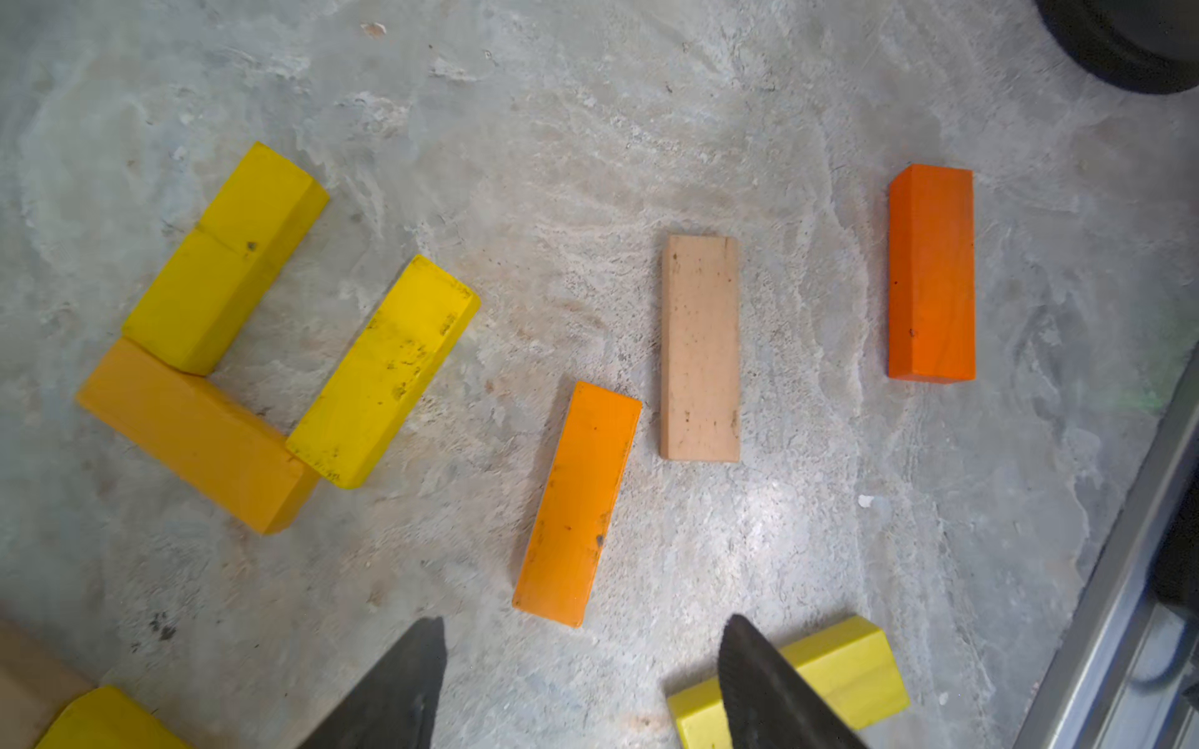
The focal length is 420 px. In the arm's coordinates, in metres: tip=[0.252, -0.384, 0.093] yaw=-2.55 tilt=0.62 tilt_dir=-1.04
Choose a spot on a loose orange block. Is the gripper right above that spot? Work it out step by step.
Loose orange block: pixel (578, 506)
Going straight down, the gripper lands at: (574, 558)
Gap right in the picture ~ 0.001 m
Gap up in the picture ~ 0.018 m
Picture right, in the arm's axes = (cos(yaw), sin(yaw)) = (cos(-2.55), sin(-2.55)) = (-0.830, -0.558)
Picture up, in the arm's axes = (-sin(yaw), cos(yaw)) = (0.558, -0.830)
Move = gap right * picture right + gap up * picture up = 0.001 * (-0.830, -0.558) + 0.018 * (0.558, -0.830) = (0.009, -0.015) m
New position = tip + move = (0.252, -0.384) + (0.009, -0.015) = (0.261, -0.399) m
Length of the move = sqrt(0.009**2 + (-0.015)**2) = 0.017 m
Lined up (within 0.02 m)? 0.017 < 0.02, so yes
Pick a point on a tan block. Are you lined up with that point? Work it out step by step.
Tan block: pixel (701, 350)
Going straight down, the gripper lands at: (574, 558)
Gap right in the picture ~ 0.051 m
Gap up in the picture ~ 0.076 m
Picture right, in the arm's axes = (cos(yaw), sin(yaw)) = (cos(-2.55), sin(-2.55)) = (-0.830, -0.558)
Picture up, in the arm's axes = (-sin(yaw), cos(yaw)) = (0.558, -0.830)
Move = gap right * picture right + gap up * picture up = 0.051 * (-0.830, -0.558) + 0.076 * (0.558, -0.830) = (0.000, -0.092) m
New position = tip + move = (0.252, -0.384) + (0.000, -0.092) = (0.252, -0.476) m
Length of the move = sqrt(0.000**2 + (-0.092)**2) = 0.092 m
Lined up (within 0.02 m)? 0.092 >= 0.02, so no
